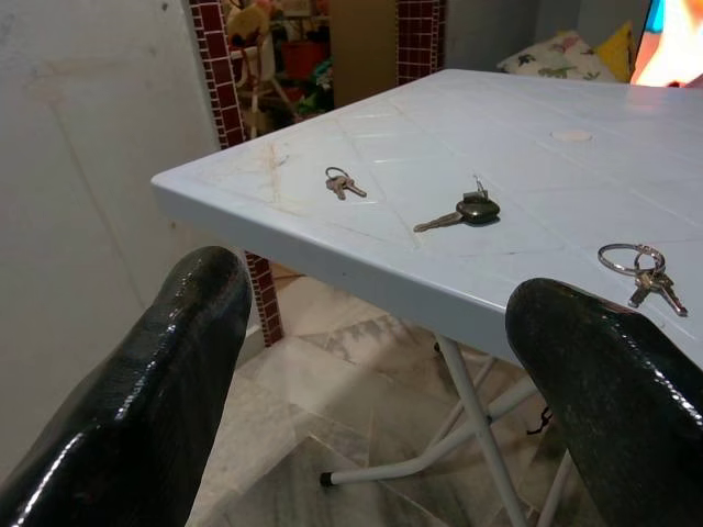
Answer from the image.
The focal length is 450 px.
> If I'm looking through this camera, how far away is the black-headed key at pixel x=461, y=212, in centimetres? Number only.
40.7
> If I'm looking through this camera, how far away is the spot at pixel x=542, y=306, in centimetres? Number only.
9.4
> If I'm looking through this camera, how far away is the spot at pixel x=152, y=358, in centimetres? Number only.
6.3
> If I'm looking through this camera, how far away is the spot at pixel x=493, y=166, in centimetres? Number only.
51.7
> If I'm looking through this camera, how far away is the spot at pixel x=259, y=174, in centimetres? Number only.
54.4
> If I'm looking through this camera, how far away is the spot at pixel x=414, y=170, in centimetres? Number only.
52.1
> The spot at pixel x=311, y=410 is it farther from camera than the spot at pixel x=352, y=334? Write 1 for yes and 0 for no.
0
